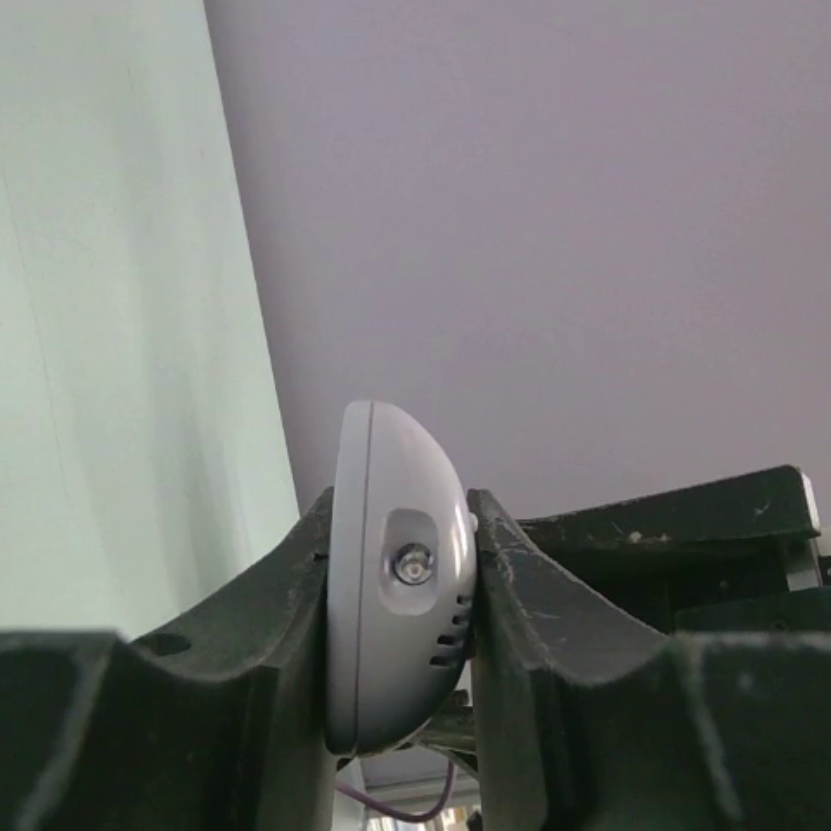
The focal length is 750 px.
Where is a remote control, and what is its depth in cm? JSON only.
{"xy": [380, 475], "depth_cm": 10.1}
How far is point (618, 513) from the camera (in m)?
0.229
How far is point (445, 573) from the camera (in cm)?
9.7
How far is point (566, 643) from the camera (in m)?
0.077
